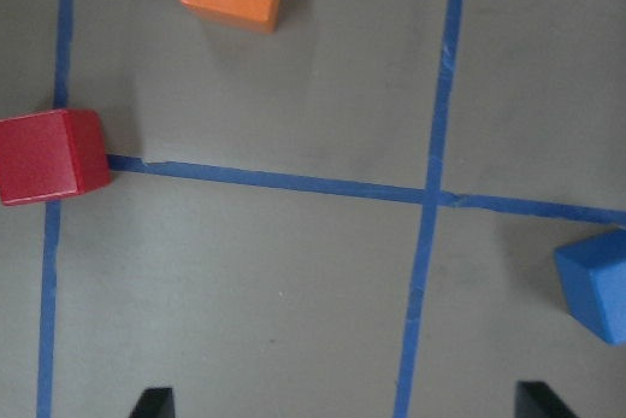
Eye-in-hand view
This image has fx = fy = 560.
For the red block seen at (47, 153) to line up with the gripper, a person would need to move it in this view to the right.
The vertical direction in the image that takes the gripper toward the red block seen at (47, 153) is up.
